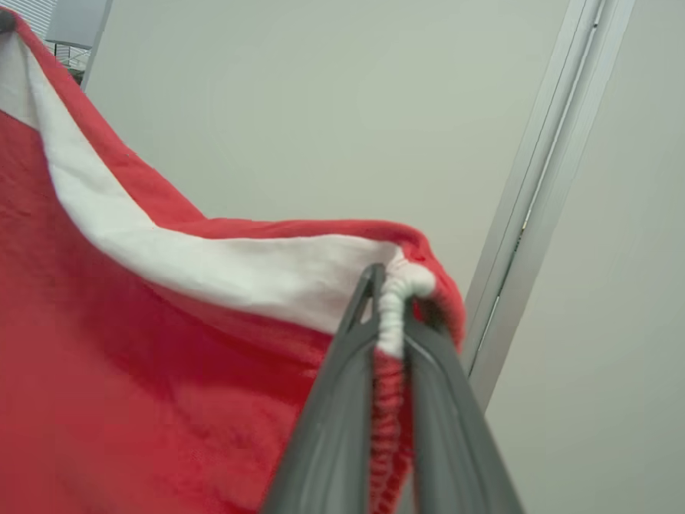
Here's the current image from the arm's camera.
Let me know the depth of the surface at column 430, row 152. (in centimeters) 52.9 cm
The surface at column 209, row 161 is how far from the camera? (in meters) 0.714 m
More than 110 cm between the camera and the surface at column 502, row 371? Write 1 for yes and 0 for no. 0
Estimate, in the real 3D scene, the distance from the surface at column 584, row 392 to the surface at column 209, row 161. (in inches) 27.4 in
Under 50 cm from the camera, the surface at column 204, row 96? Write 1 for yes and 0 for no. 0
